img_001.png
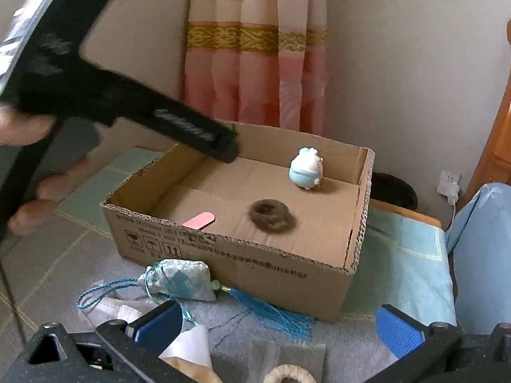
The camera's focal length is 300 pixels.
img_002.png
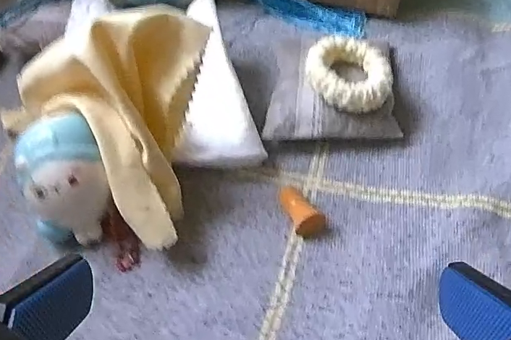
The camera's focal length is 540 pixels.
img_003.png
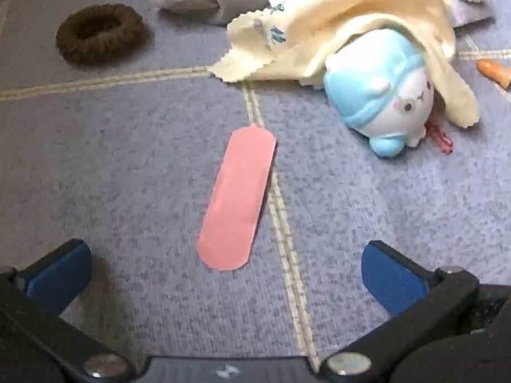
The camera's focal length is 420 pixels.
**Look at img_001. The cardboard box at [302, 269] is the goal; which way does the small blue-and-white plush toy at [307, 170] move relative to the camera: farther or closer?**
closer

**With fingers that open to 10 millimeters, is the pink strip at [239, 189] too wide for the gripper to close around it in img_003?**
yep

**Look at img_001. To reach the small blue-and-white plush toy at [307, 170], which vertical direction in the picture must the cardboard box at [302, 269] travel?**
up

